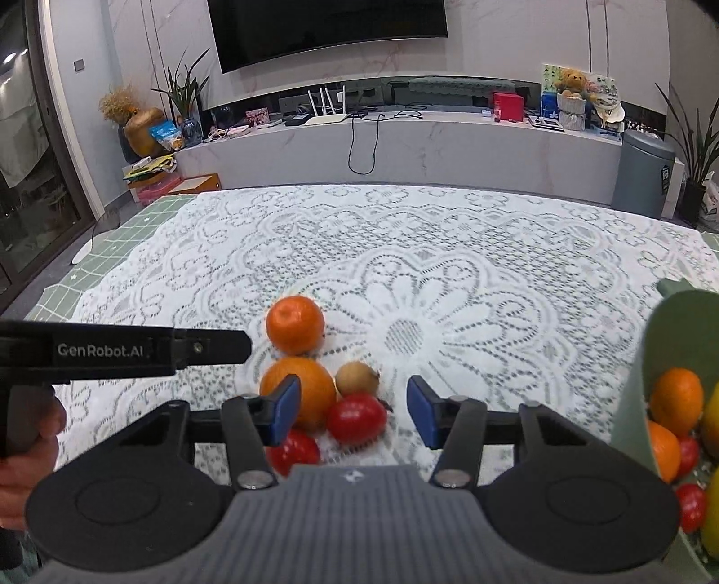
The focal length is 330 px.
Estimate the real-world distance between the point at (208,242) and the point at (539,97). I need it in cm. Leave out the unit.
165.4

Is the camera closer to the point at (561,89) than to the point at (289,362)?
No

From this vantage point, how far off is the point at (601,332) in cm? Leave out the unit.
22.3

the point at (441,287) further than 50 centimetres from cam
No

